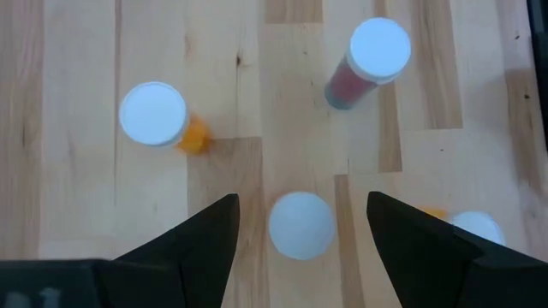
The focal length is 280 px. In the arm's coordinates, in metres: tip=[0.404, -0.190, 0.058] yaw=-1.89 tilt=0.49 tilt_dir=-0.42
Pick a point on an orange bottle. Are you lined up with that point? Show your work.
Orange bottle: at (153, 115)
Where the gripper would land: (302, 205)
Offset right in the picture ~ -0.058 m
Offset up in the picture ~ 0.035 m
Picture right, in the arm's axes = (cos(yaw), sin(yaw)) = (cos(-1.89), sin(-1.89)) = (-0.314, -0.949)
Picture up, in the arm's axes = (-sin(yaw), cos(yaw)) = (0.949, -0.314)
Move = offset right * picture right + offset up * picture up = -0.058 * (-0.314, -0.949) + 0.035 * (0.949, -0.314) = (0.051, 0.044) m
New position = tip + move = (0.404, -0.190) + (0.051, 0.044) = (0.455, -0.146) m
Distance to move = sqrt(0.051**2 + 0.044**2) = 0.067 m
Lined up (within 0.02 m)? 0.067 >= 0.02, so no
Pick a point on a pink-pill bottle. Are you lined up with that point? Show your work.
Pink-pill bottle: at (375, 52)
Where the gripper would land: (302, 205)
Offset right in the picture ~ 0.030 m
Offset up in the picture ~ 0.063 m
Picture right, in the arm's axes = (cos(yaw), sin(yaw)) = (cos(-1.89), sin(-1.89)) = (-0.314, -0.949)
Picture up, in the arm's axes = (-sin(yaw), cos(yaw)) = (0.949, -0.314)
Move = offset right * picture right + offset up * picture up = 0.030 * (-0.314, -0.949) + 0.063 * (0.949, -0.314) = (0.050, -0.048) m
New position = tip + move = (0.404, -0.190) + (0.050, -0.048) = (0.454, -0.238) m
Distance to move = sqrt(0.050**2 + (-0.048)**2) = 0.069 m
Lined up (within 0.02 m)? 0.069 >= 0.02, so no
